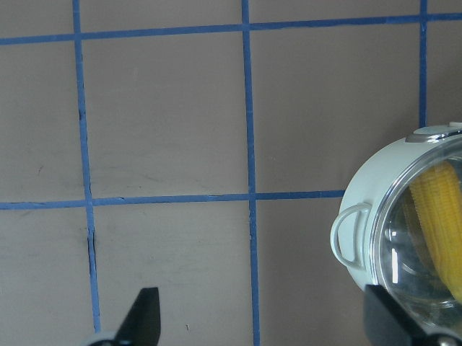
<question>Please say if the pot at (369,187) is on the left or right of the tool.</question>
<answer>right</answer>
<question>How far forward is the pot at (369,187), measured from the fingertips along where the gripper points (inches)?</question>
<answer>8.9 inches</answer>
